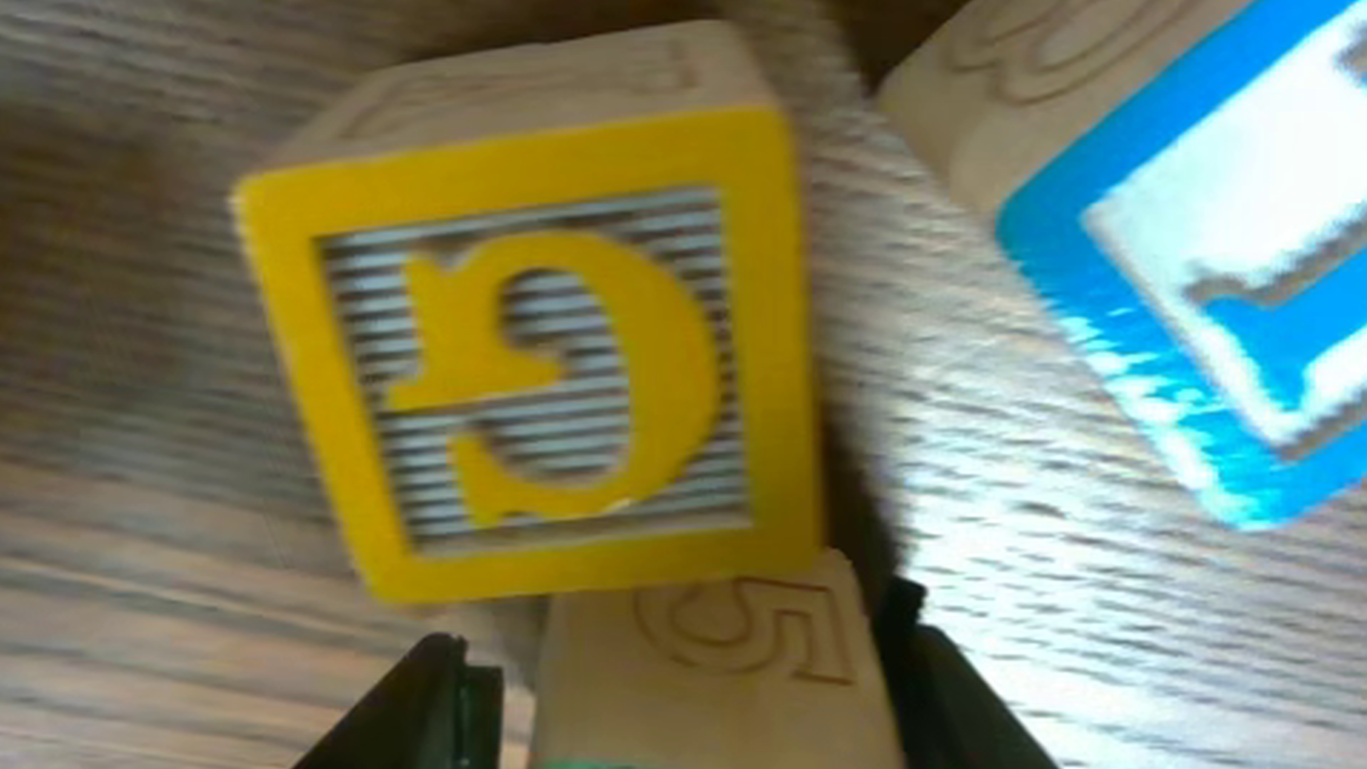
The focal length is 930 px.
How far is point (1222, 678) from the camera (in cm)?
10.6
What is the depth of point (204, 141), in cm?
8.1
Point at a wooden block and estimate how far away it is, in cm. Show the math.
Pixel: (716, 724)
Edges: (539, 708), (887, 708)
Span in the image = 887 - 539 = 348 px
True span ≈ 2.8 cm
Depth = focal length × true span / span in the image = 930 × 2.8 / 348 = 7.5 cm
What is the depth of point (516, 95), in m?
0.059
